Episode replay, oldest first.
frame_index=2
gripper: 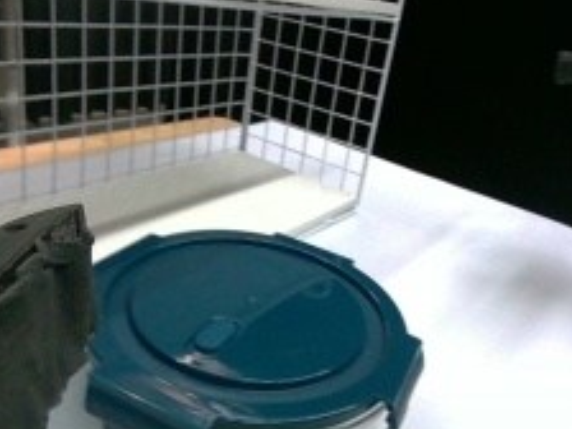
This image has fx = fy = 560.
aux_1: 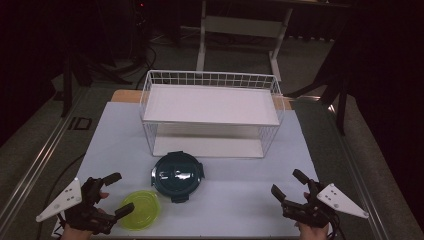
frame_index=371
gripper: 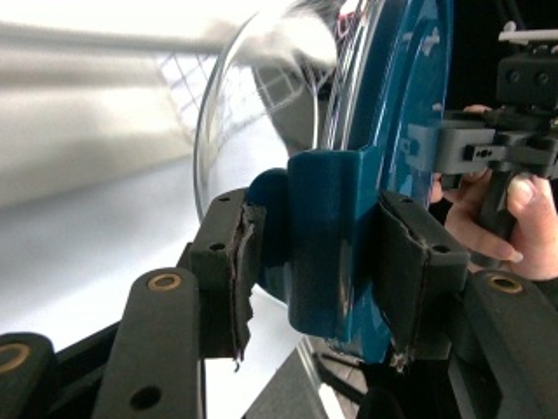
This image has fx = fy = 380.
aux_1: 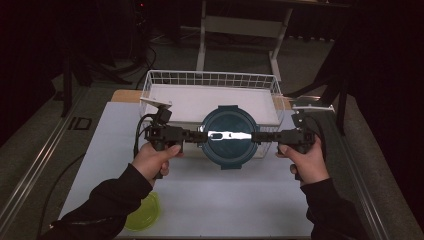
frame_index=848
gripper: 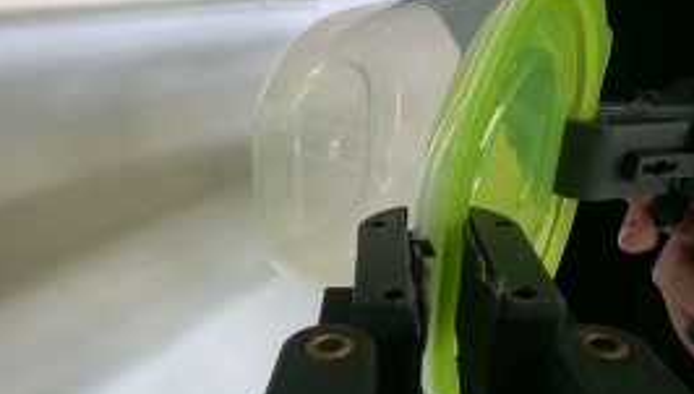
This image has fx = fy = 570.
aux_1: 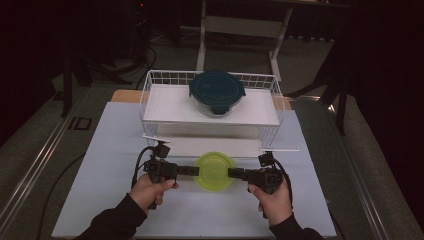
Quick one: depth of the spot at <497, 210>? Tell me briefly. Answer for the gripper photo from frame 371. 270 mm, roughly.
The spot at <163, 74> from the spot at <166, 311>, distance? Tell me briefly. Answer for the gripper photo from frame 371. Looks like 389 mm.
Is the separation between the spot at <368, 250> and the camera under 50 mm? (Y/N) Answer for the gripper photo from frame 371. N
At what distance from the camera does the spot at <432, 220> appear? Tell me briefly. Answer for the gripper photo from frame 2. About 567 mm.
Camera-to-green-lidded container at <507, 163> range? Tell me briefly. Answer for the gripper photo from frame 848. 168 mm.
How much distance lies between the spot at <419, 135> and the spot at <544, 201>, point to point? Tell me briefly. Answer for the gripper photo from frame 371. roughly 116 mm
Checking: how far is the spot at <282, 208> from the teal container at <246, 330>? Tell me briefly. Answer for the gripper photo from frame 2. Around 267 mm, point to point.
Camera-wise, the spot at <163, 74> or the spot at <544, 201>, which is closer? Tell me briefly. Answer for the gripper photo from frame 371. The closer one is the spot at <544, 201>.
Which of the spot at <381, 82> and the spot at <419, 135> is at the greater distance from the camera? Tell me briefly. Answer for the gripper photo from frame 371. The spot at <419, 135> is the farther one.
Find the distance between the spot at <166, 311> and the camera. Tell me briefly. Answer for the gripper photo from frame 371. About 61 mm from the camera.
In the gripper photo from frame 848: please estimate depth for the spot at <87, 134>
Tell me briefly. Looks like 221 mm.
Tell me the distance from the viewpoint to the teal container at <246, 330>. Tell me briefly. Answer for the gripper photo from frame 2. The depth is 239 mm.
